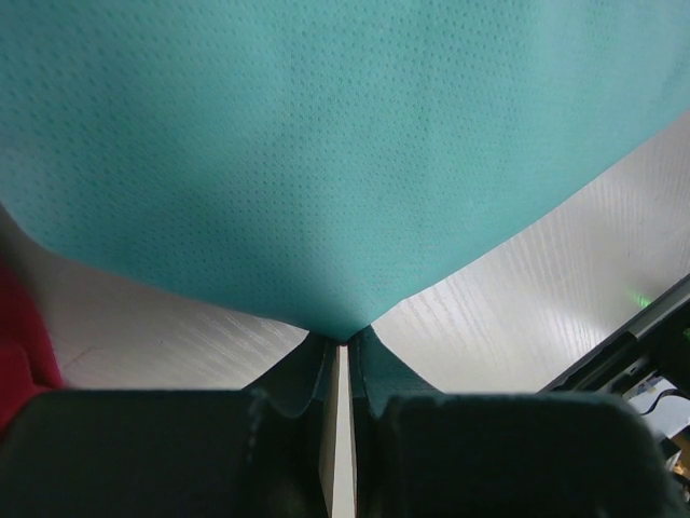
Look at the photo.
Q1. From this vantage point, how far off is the surface at (628, 303), in centimetres? Tell me briefly.
A1. The depth is 28.4cm.

Q2. Tell me the distance between the surface at (664, 41) and the surface at (628, 303). [centimetres] Tell me briefly.
A2. That's roughly 20.0cm.

Q3. Distance, the surface at (554, 178) to the surface at (367, 140), in centimetres? Tell me briefly.
A3. It comes to 7.2cm.

Q4. Camera distance of the surface at (367, 140), in centimetres? Tell me briefly.
A4. Depth: 10.6cm.

